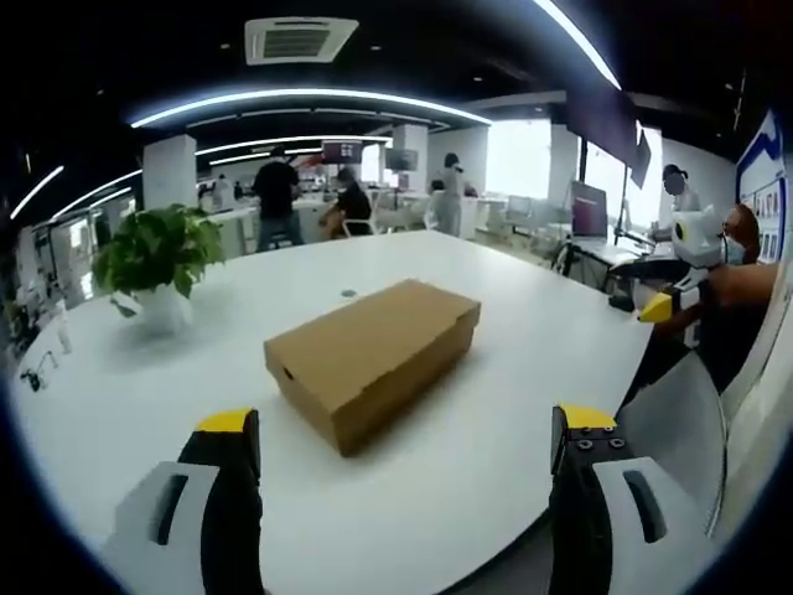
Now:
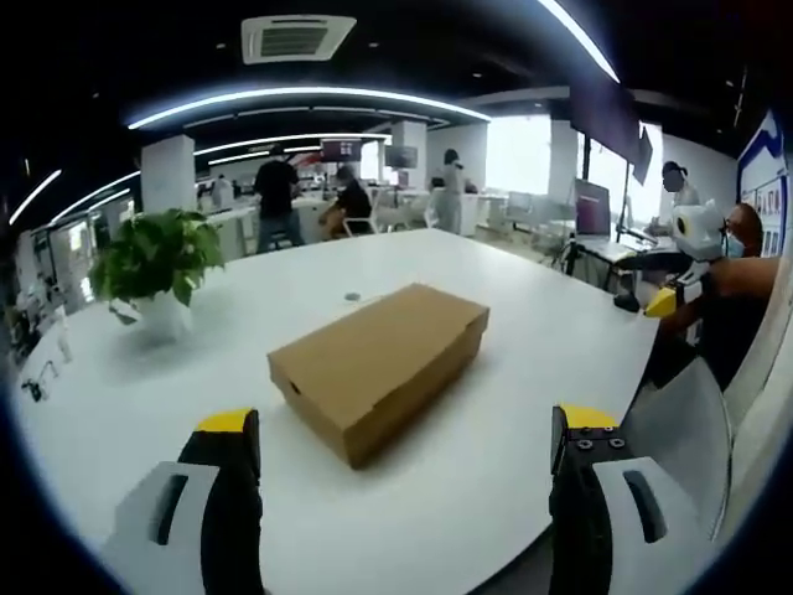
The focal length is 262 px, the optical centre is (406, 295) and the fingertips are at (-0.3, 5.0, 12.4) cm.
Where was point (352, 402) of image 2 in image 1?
[342, 388]
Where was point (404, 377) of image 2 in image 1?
[394, 362]
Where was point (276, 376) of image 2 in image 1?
[272, 363]
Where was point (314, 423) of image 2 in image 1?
[306, 410]
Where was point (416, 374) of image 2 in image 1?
[407, 361]
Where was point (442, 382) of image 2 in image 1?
[434, 373]
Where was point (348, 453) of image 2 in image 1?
[338, 438]
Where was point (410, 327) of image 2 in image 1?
[402, 319]
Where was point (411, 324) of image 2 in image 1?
[404, 315]
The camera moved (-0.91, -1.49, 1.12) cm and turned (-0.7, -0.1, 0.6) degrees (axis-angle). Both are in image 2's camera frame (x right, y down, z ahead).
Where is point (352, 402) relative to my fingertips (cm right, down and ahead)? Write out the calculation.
Same point in image 1: (342, 388)
Lens distortion: too large to triangulate
Depth by eye ≈ 23.4 cm
Right of the camera ≈ -5.1 cm
Down from the camera ≈ 10.3 cm
Offset = (right, down, depth) - fingertips = (-5.1, 10.3, 23.4) - (-0.3, 5.0, 12.4) = (-4.8, 5.3, 11.0) cm
Between the fingers? no
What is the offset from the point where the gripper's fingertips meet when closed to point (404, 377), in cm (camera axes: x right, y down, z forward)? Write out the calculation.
Same point in image 1: (394, 362)
Lens distortion: too large to triangulate
Depth by eye ≈ 26.8 cm
Right of the camera ≈ -0.2 cm
Down from the camera ≈ 8.7 cm
Offset = (right, down, depth) - fingertips = (-0.2, 8.7, 26.8) - (-0.3, 5.0, 12.4) = (0.1, 3.7, 14.4) cm
Between the fingers? no
